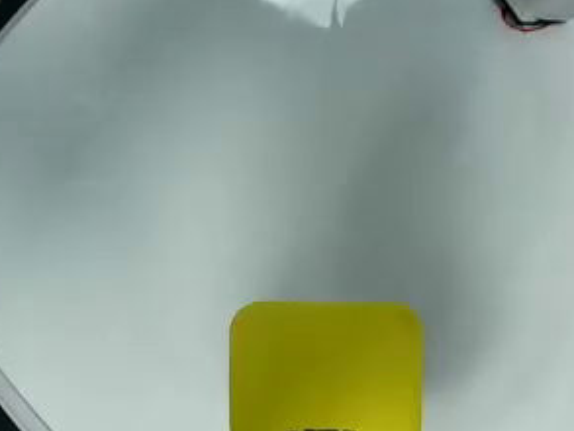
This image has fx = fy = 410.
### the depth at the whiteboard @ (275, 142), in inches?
7.4 in.

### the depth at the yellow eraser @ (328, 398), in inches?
3.3 in.

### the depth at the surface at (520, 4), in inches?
7.1 in.

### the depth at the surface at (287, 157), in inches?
7.3 in.

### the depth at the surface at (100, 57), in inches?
8.6 in.

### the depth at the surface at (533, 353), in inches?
5.8 in.

